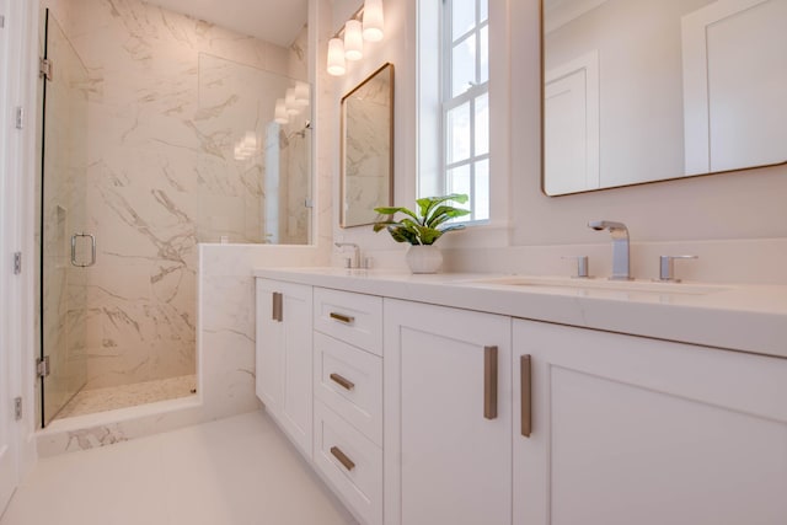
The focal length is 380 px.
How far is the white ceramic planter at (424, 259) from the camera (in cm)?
146.3
